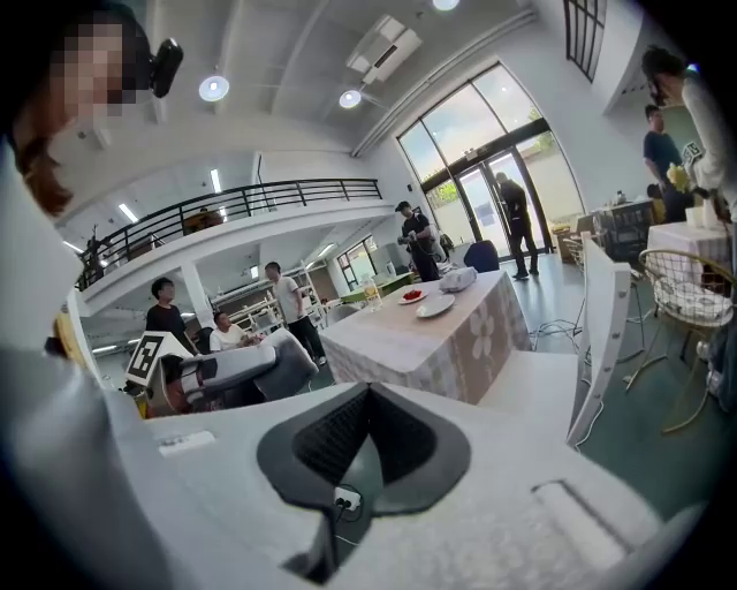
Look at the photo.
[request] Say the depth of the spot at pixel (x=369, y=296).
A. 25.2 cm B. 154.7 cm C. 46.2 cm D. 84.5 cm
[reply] D
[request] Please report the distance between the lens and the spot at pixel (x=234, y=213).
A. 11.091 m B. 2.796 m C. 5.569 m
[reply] B
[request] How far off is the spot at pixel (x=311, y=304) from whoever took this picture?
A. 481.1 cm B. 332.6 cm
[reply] B
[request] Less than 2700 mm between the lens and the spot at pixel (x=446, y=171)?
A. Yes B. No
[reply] B
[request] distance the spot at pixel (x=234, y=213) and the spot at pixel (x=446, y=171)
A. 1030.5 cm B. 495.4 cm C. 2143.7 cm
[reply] B
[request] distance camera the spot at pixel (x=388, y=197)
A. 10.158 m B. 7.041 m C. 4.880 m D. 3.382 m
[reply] C
